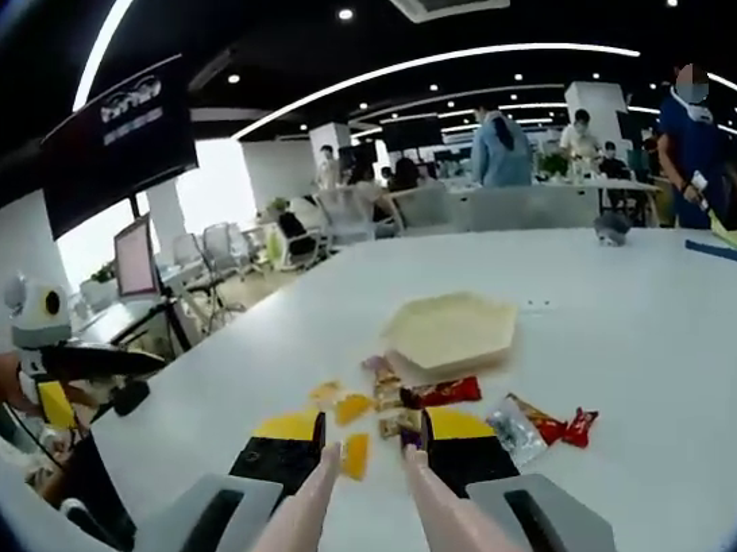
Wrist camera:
Q: How far is point <369, 292> from where the picture was taken in millimeters? No need to be exact.
A: 692
Q: Give the depth of point <613, 267> relative to the camera. In millimeters, please. No need to be exact.
A: 496
Q: What depth would a depth sensor at the camera report for point <311, 109> in millimeters? No need to be exact.
A: 5005
Q: Tell me the distance from the viewpoint to point <608, 250>. In millimeters, please. No need to be exact.
A: 593
Q: Would you say point <266, 259> is behind point <432, 343>, depth-wise, from the camera's view? (yes/no)
A: Yes.
Q: From the camera, how far is point <439, 370> in millimeters? No need to be exact.
A: 332
Q: Determine the distance from point <311, 109> to point <432, 343>. In millimeters, please. No need to be exact.
A: 5886
Q: Determine the distance from point <439, 370> to point <266, 259>. In millimeters, please. No need to be exact.
A: 4365
